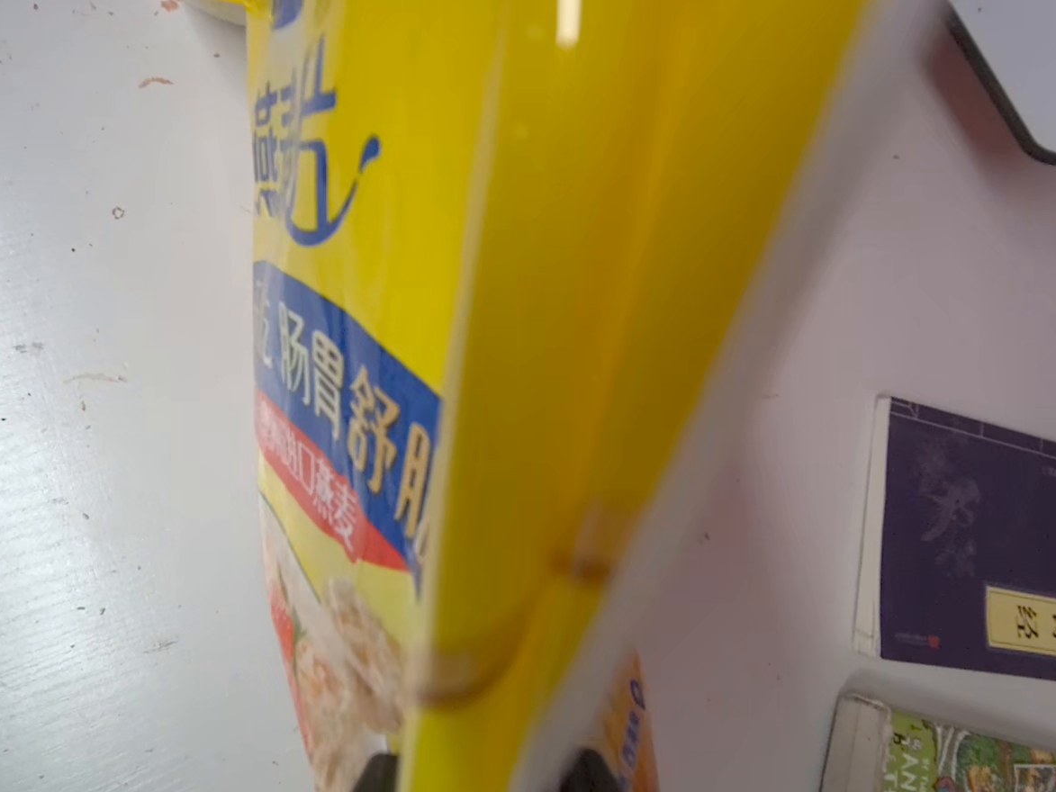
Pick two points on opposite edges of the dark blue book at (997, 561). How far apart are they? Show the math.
Actual span ≈ 12.9 cm
Endpoints: (983, 670), (1014, 431)
Span in pixels = sqrt((1014 - 983)^2 + (670 - 431)^2) = 241 px
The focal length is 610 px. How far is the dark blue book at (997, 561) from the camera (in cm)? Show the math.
Distance from the camera = focal length * actual span / span in pixels = 610 * 12.9 / 241 = 32.7 cm
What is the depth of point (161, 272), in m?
0.238
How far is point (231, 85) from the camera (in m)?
0.248
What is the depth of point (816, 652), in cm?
31.7
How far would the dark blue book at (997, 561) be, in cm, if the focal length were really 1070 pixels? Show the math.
Distance from the camera = focal length * actual span / span in pixels = 1070 * 12.9 / 241 = 57.3 cm
